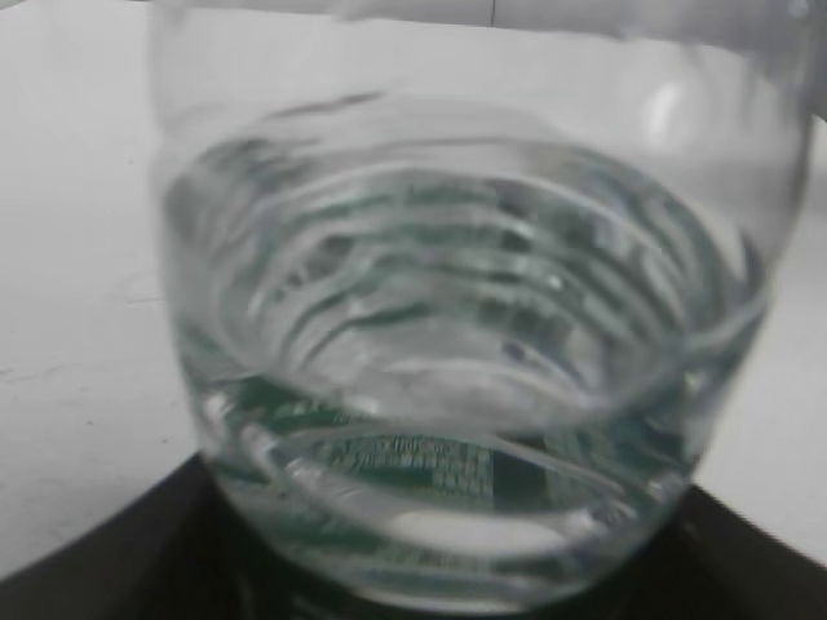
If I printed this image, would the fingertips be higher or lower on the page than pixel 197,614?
The fingertips are higher in the image.
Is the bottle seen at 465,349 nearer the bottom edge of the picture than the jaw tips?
No.
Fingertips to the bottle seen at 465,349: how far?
Around 7.6 centimetres to the bottle seen at 465,349.
